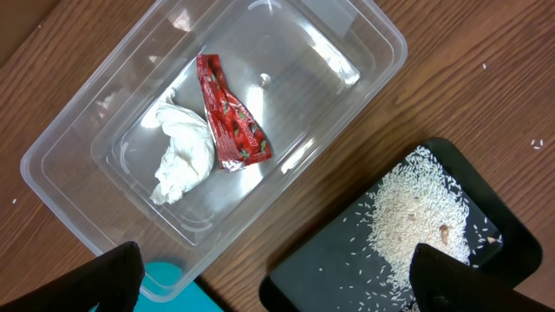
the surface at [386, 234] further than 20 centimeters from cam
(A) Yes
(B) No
(A)
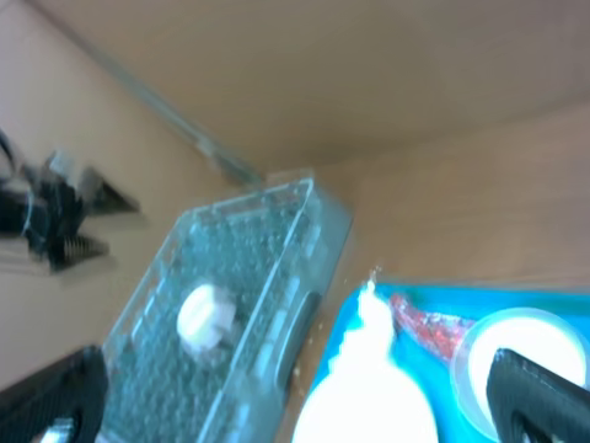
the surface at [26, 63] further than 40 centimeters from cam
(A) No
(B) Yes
(B)
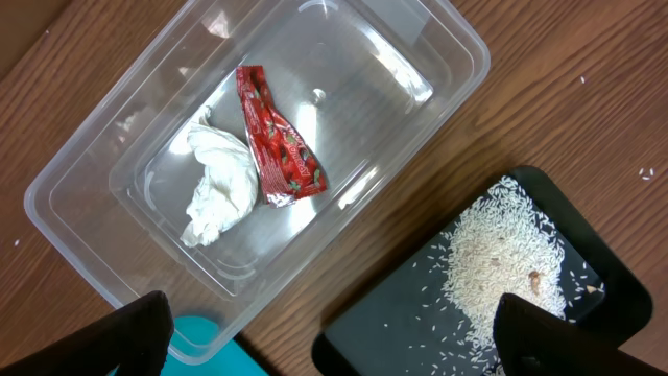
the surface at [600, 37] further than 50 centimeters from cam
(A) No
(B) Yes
(A)
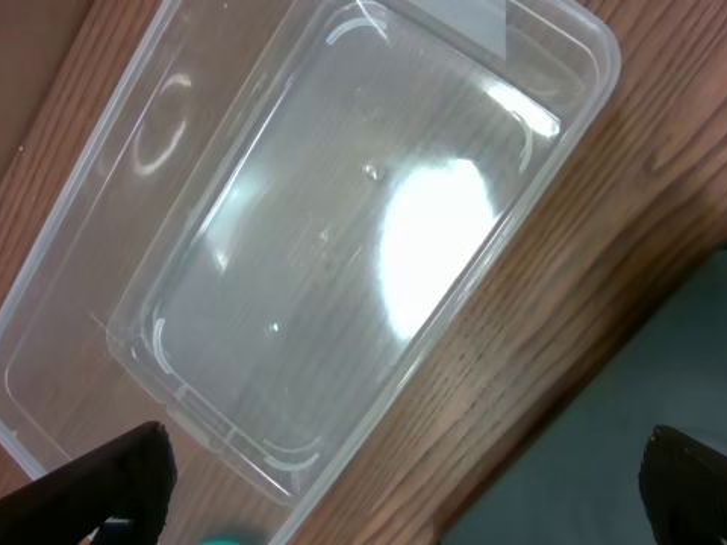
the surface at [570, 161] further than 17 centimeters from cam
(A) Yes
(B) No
(A)
